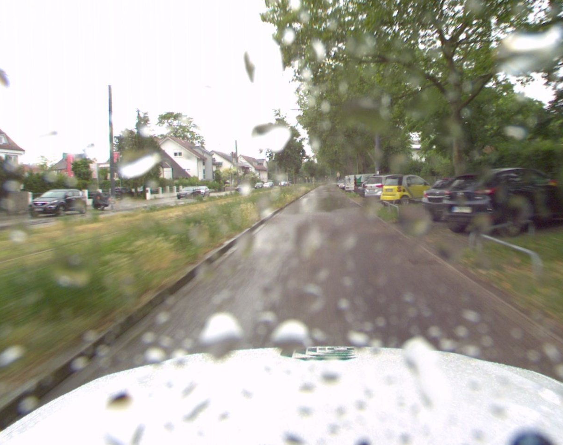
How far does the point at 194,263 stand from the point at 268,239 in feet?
12.2

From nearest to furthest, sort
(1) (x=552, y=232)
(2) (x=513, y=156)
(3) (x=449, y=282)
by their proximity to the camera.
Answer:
(3) (x=449, y=282)
(1) (x=552, y=232)
(2) (x=513, y=156)

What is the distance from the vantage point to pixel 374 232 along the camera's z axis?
12201 millimetres

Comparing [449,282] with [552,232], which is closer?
[449,282]

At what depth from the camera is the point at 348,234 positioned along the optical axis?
12.1 m

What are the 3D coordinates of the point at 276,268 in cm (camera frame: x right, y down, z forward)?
(-6, 75, 777)

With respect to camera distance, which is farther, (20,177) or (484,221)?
(20,177)

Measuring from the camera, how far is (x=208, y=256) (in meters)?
8.52

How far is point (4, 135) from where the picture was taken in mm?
67612

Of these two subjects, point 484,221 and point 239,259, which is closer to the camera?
point 239,259

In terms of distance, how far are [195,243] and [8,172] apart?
2351cm

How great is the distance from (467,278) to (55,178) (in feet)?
119

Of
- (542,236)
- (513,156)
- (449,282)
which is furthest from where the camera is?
(513,156)

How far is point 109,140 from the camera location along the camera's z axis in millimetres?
42988

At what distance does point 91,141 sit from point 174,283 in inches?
1553

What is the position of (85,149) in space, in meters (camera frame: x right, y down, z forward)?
(-17.88, -6.73, 42.50)

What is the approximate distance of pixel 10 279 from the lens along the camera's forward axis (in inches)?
219

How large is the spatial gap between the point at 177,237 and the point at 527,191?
26.3 feet

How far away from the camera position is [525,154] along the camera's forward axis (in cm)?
1889

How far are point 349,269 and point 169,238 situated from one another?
3566mm

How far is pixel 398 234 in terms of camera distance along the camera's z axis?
38.8 ft

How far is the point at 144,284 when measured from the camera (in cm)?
612

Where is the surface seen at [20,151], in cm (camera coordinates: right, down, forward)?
(-3877, -1078, 6972)
